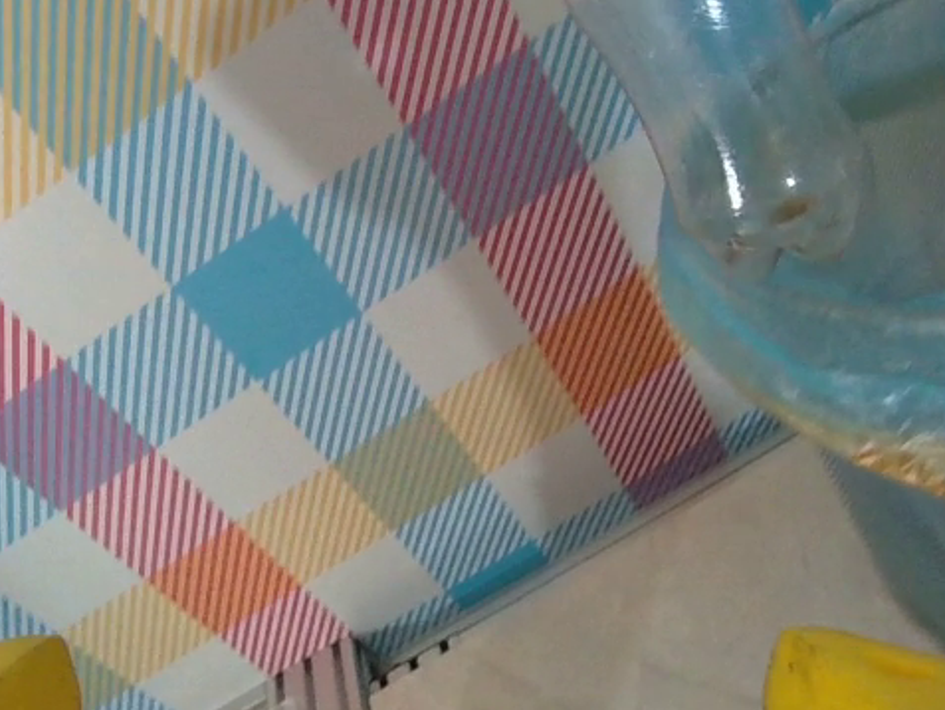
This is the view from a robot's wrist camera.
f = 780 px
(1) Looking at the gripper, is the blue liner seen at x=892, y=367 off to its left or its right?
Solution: right
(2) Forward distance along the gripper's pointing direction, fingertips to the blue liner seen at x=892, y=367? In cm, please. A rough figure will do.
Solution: 16
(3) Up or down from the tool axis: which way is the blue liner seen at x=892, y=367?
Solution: down
